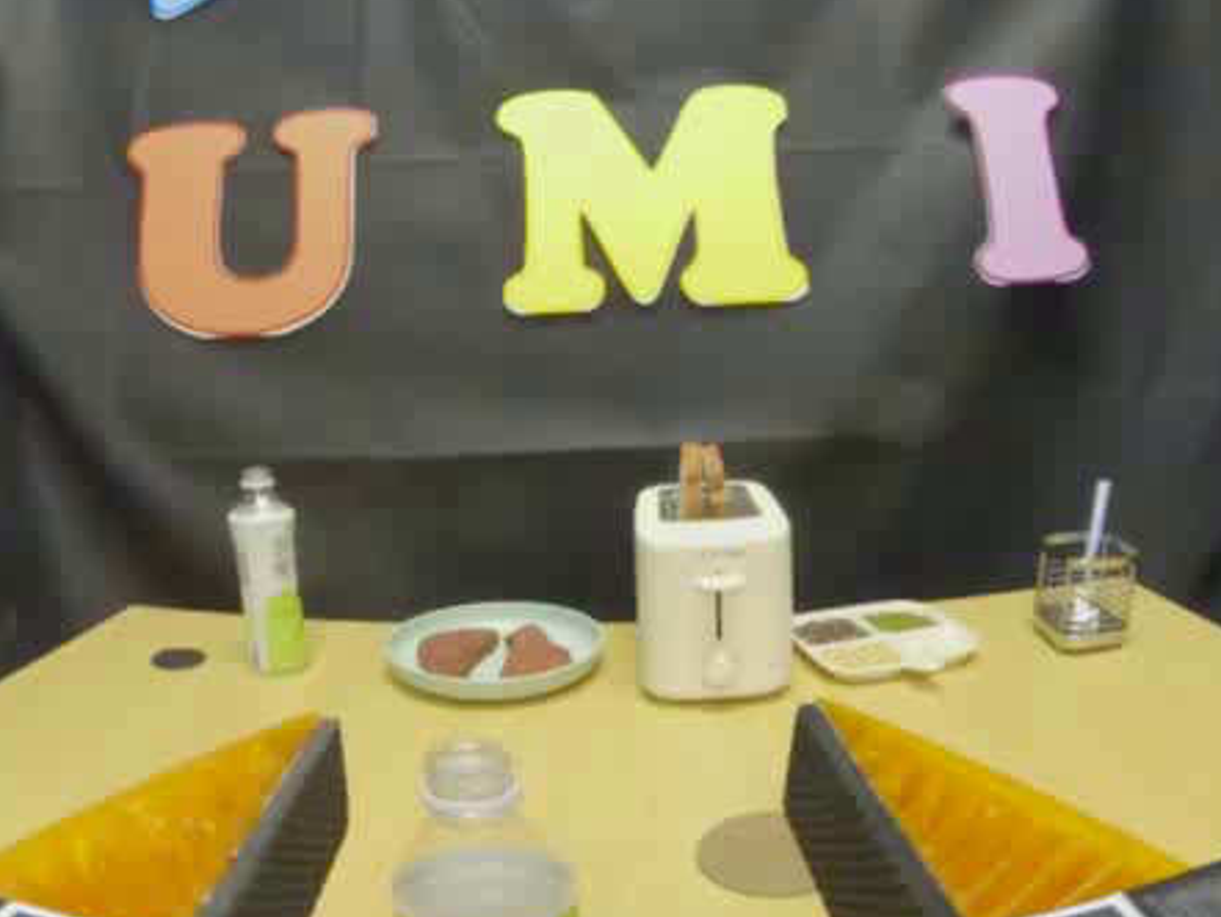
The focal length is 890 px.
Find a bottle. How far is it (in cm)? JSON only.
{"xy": [493, 915], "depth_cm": 20.5}
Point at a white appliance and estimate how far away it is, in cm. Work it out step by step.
Location: (714, 564)
Edge pixels: (639, 593), (788, 586)
Size in the image = √((788 − 639)² + (593 − 586)²) = 149 px
Real size ≈ 11.4 cm
Depth = focal length × real size ÷ size in the image = 890 × 11.4 ÷ 149 = 68.1 cm
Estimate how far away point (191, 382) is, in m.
0.954
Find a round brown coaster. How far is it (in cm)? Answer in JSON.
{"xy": [750, 854], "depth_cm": 41.6}
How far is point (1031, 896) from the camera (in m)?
0.079
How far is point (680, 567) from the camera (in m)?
0.651
